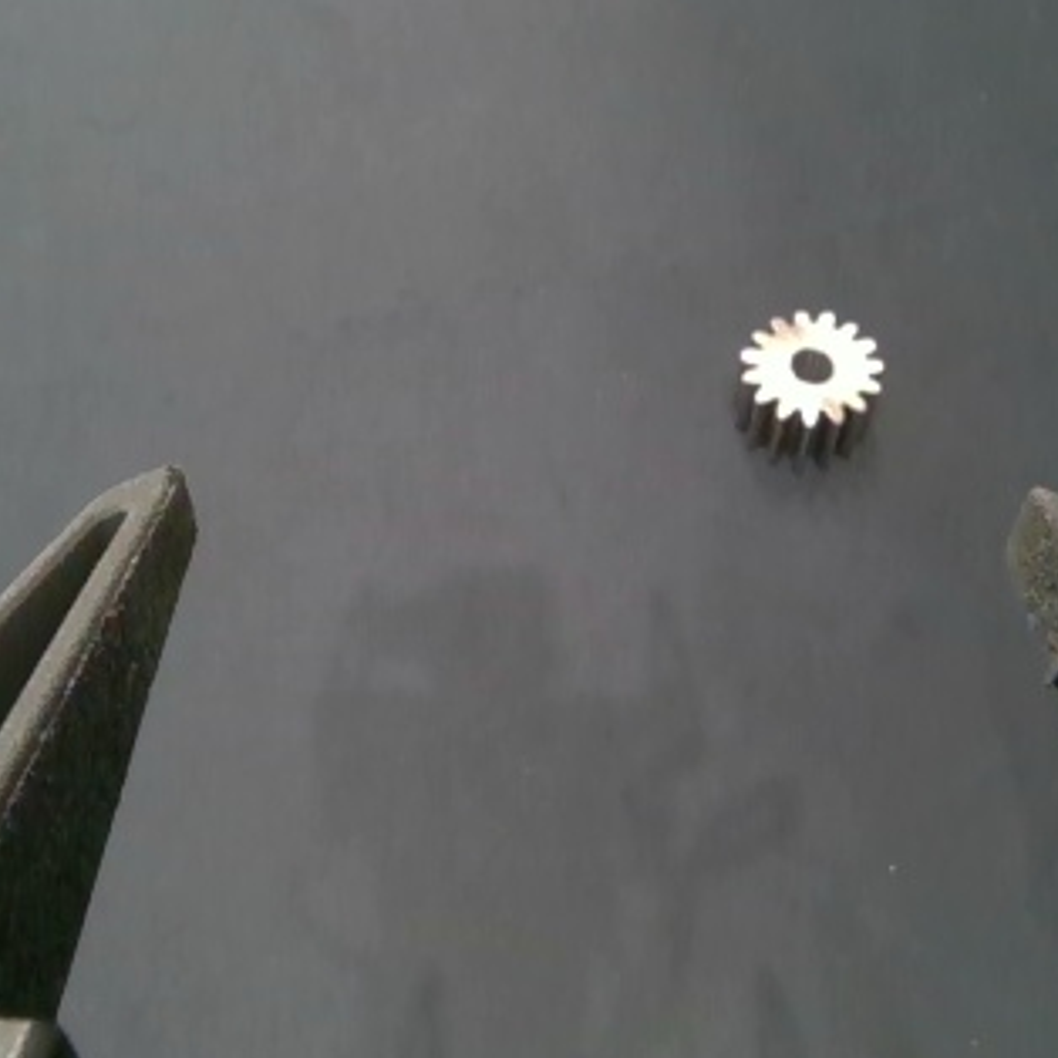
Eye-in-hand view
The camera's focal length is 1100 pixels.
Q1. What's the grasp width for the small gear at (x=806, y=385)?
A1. About 1.9 in.

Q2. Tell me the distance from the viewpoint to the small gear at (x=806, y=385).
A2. About 16.0 in.

